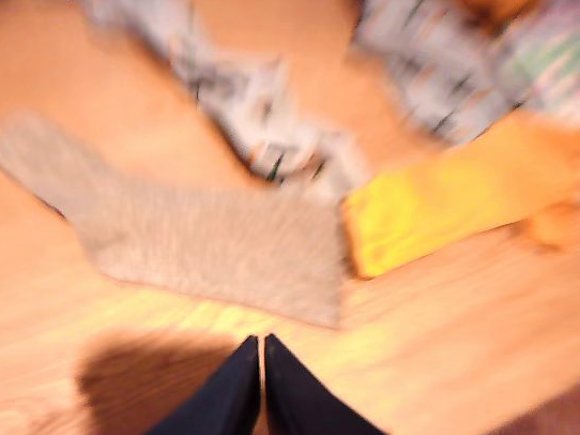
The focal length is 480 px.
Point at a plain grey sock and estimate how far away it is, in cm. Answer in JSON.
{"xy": [207, 240], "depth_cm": 27.5}
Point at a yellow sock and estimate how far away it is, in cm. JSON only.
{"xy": [441, 201], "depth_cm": 28.3}
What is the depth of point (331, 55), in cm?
36.1
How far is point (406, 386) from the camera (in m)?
0.258
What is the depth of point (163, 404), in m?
0.244
